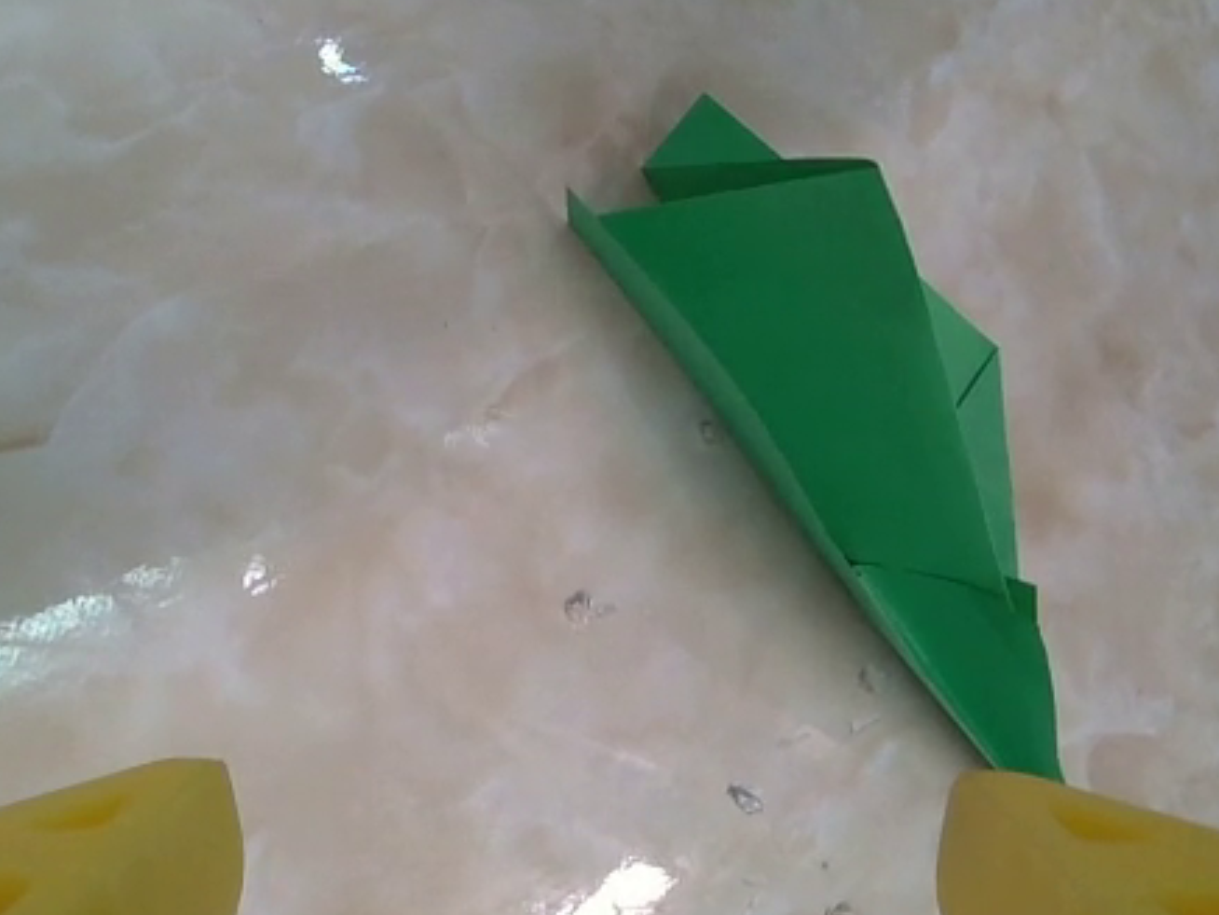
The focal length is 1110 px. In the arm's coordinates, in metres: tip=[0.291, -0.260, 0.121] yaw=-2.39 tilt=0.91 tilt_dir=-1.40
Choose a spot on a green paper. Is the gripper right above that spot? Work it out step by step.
Green paper: pixel (747, 323)
Going straight down, the gripper lands at: (209, 769)
Error right in the image ≈ 0.088 m
Error up in the image ≈ 0.086 m
Image right, in the arm's axes = (cos(yaw), sin(yaw)) = (cos(-2.39), sin(-2.39)) = (-0.731, -0.683)
Image up, in the arm's axes = (-sin(yaw), cos(yaw)) = (0.683, -0.731)
Move = error right × image right + error up × image up = 0.088 × (-0.731, -0.683) + 0.086 × (0.683, -0.731) = (-0.006, -0.123) m
Target = tip + move = (0.291, -0.260) + (-0.006, -0.123) = (0.285, -0.383) m
Distance to move = √((-0.006)² + (-0.123)²) = 0.123 m
Lined up (within 0.02 m)? 0.123 ≥ 0.02, so no
